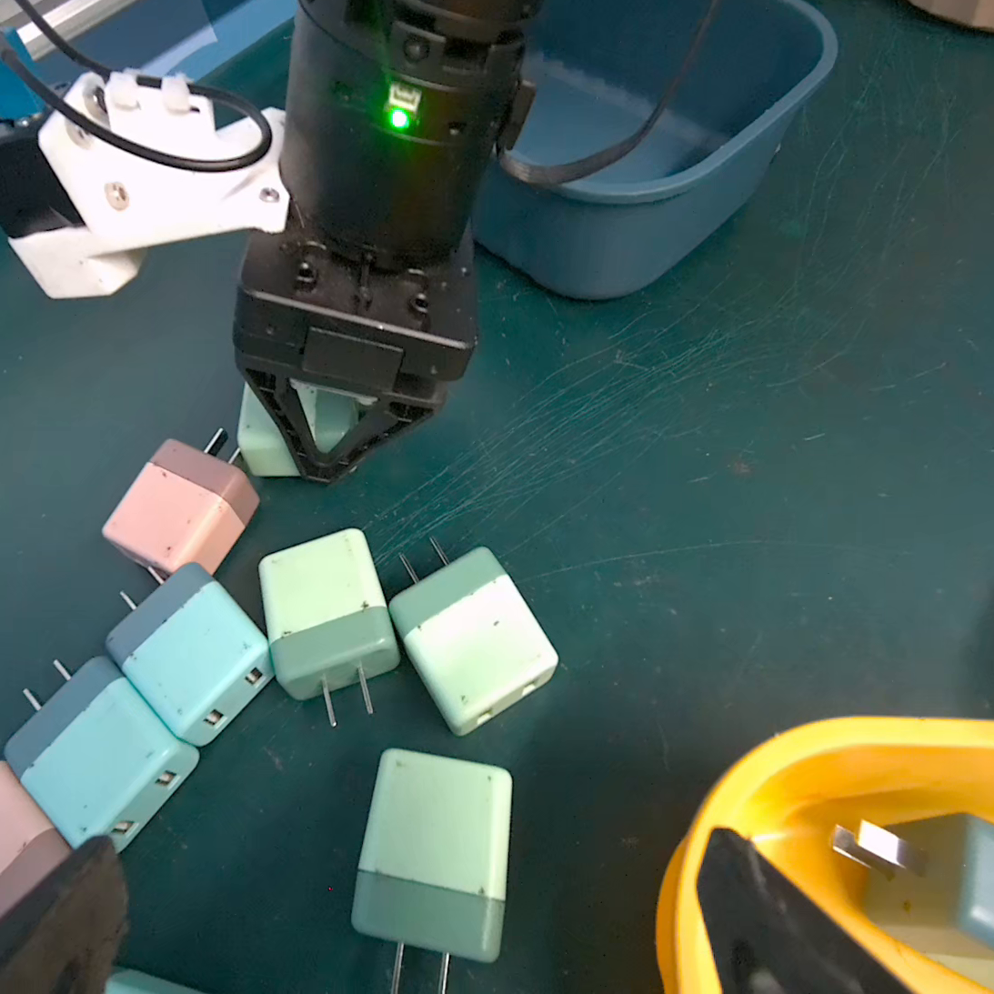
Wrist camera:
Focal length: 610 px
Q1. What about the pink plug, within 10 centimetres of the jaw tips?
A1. No.

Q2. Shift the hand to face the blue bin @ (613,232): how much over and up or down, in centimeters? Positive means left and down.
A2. (-8.1, -6.2)

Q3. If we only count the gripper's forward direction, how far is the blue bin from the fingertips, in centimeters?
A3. 19.7

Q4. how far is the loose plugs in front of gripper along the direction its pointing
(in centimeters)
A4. 9.8

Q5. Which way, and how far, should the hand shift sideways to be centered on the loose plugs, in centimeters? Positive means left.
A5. +2.7

